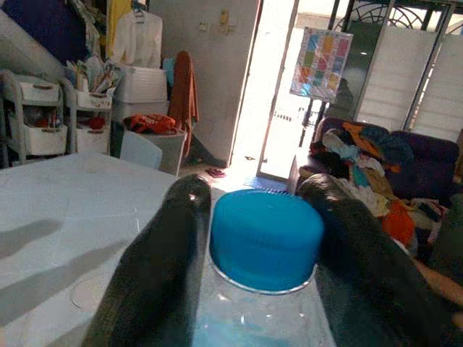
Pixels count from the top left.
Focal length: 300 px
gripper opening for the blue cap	1 in.
